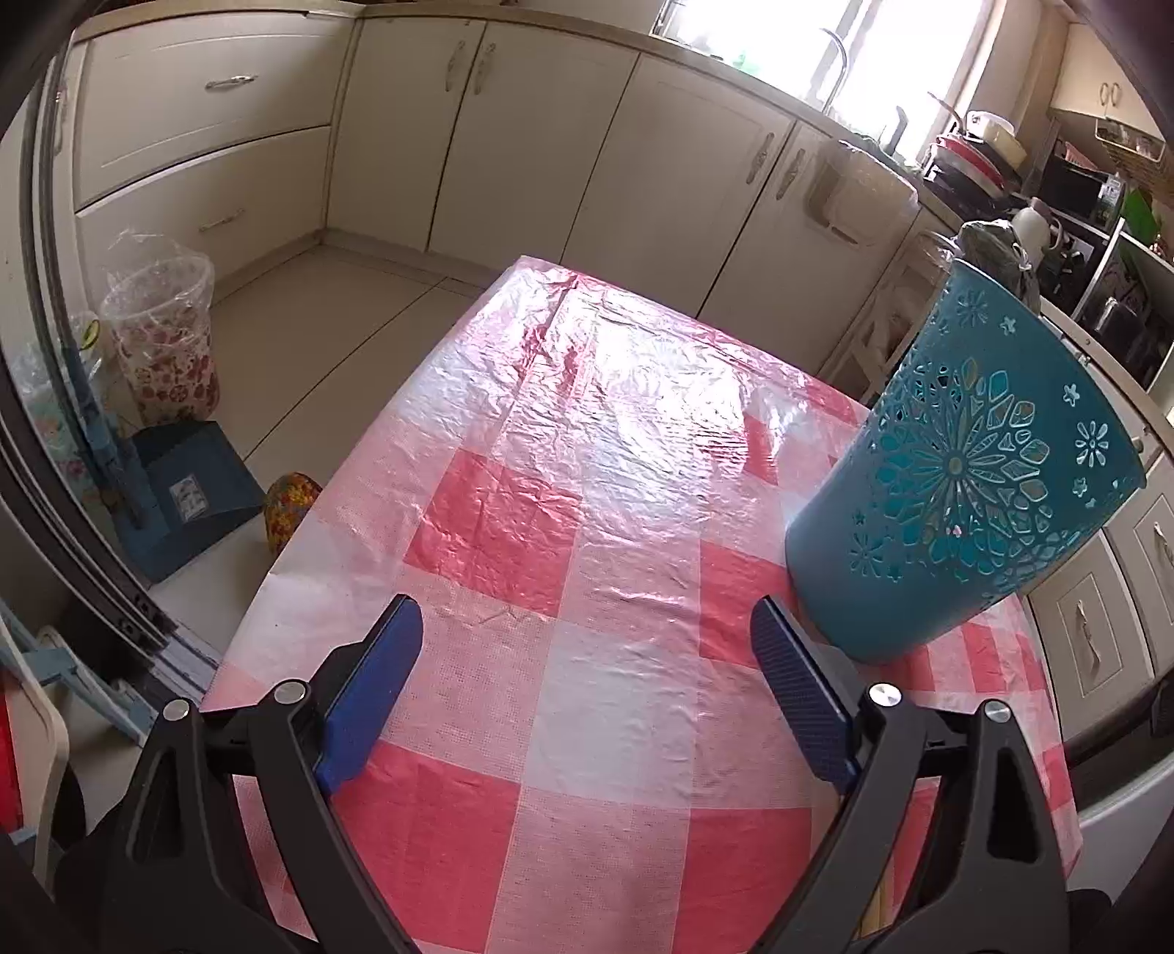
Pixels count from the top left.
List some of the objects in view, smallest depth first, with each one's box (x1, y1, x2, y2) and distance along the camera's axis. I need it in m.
red white checkered tablecloth: [205, 259, 1080, 954]; 0.184 m
white kitchen cabinet: [429, 23, 637, 270]; 0.764 m
white kitchen cabinet: [563, 55, 794, 316]; 0.797 m
white kitchen cabinet: [699, 125, 916, 374]; 0.945 m

